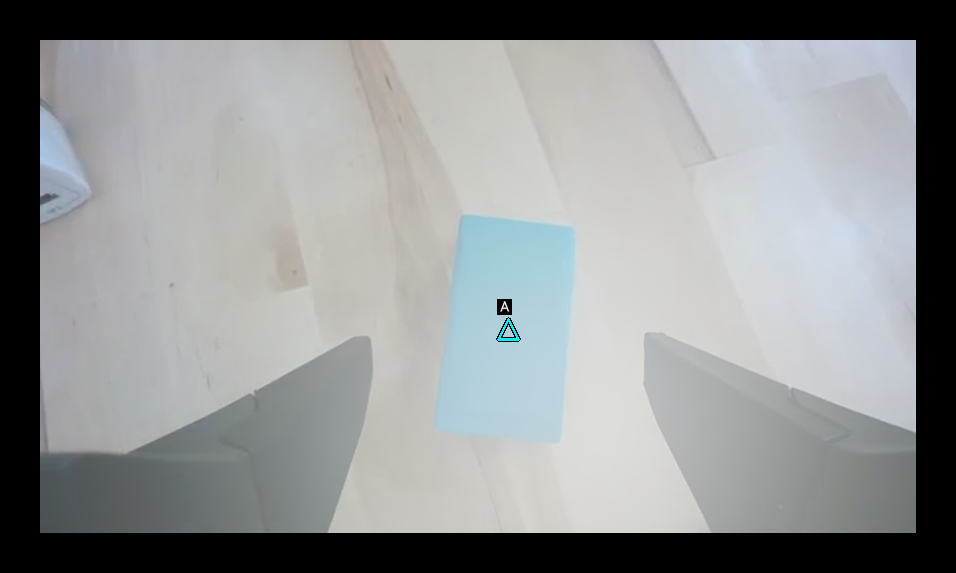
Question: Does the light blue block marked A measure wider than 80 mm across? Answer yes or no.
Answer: No

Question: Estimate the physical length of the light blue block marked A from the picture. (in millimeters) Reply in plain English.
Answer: The maximum extent of the light blue block marked A is roughly 63 mm.

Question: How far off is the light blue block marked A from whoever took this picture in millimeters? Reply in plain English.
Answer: The range from the camera to the light blue block marked A is 132 mm.

